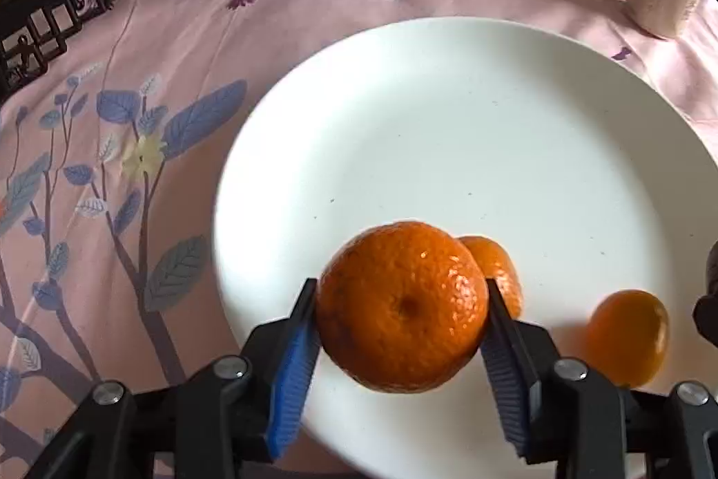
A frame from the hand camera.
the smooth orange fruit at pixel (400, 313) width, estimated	42 mm.
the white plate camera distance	235 mm.
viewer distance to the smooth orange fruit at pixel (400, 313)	94 mm.
